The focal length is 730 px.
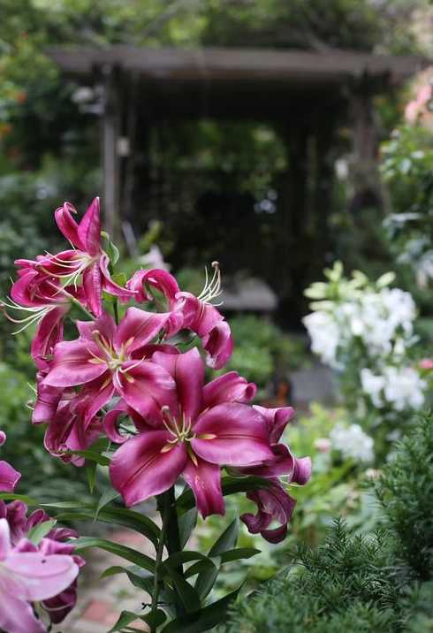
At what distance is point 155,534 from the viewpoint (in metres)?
1.09

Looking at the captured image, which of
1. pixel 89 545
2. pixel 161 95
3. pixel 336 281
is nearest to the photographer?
pixel 89 545

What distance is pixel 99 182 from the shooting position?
9.20 meters

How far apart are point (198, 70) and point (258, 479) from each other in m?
6.13

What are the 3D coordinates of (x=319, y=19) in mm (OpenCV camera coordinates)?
(1207, -3488, 8523)

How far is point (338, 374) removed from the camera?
11.8 feet

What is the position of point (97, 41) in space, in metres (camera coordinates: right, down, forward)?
(-1.38, -3.19, 8.45)

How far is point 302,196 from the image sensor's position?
373 inches

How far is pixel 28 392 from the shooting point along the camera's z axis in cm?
321

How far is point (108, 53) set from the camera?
6418mm

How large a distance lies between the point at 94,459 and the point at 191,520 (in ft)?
0.74

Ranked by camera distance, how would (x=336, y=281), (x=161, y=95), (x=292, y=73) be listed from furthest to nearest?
(x=161, y=95) > (x=292, y=73) > (x=336, y=281)

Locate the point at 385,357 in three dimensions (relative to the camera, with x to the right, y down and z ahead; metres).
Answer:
(0.69, 0.17, 2.97)

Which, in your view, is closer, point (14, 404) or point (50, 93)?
point (14, 404)

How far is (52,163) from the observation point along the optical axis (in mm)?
9680

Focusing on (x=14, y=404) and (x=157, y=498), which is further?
(x=14, y=404)

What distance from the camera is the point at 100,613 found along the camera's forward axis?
2.68 m

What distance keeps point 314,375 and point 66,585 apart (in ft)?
19.7

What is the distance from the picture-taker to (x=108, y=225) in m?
6.64

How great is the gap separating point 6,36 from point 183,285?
388cm

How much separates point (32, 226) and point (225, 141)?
18.8 feet

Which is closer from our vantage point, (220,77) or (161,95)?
(220,77)

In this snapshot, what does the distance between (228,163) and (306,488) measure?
29.5ft
